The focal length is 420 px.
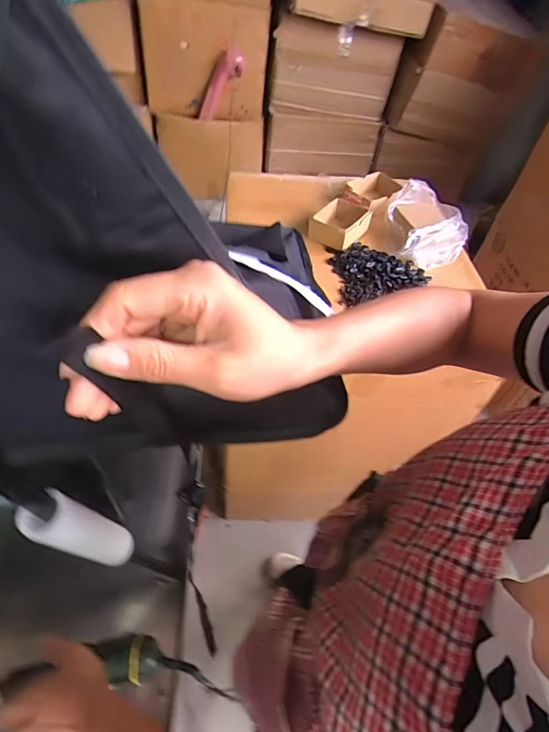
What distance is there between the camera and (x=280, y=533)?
140.4 cm

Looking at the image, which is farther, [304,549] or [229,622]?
[304,549]

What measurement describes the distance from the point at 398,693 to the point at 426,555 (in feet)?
0.234

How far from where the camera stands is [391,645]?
23.7 centimetres

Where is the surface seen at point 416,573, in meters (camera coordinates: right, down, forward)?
(0.084, 0.123, 0.247)

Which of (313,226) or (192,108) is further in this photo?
(192,108)

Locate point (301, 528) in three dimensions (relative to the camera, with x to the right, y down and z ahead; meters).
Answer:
(0.090, 0.546, 1.408)

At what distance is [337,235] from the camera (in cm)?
98.1

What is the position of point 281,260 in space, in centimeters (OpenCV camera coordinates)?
(0.8, -10.7, 42.6)

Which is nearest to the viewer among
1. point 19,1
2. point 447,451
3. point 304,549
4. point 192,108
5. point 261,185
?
point 19,1

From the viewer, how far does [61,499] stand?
1.331 ft

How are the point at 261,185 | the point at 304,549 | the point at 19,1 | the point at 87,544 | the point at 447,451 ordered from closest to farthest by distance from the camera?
the point at 19,1, the point at 447,451, the point at 87,544, the point at 261,185, the point at 304,549

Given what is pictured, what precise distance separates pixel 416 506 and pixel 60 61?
0.317 m

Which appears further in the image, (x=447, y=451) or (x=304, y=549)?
(x=304, y=549)

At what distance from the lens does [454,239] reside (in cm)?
97.9

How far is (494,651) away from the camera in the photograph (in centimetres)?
19.4

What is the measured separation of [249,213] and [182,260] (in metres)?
1.005

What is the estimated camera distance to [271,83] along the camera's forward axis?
2.415 metres

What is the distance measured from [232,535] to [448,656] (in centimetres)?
125.7

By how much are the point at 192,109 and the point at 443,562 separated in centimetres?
274.6

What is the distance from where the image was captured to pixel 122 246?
21.3cm

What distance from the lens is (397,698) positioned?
22.1 centimetres

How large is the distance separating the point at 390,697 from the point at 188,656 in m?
0.992
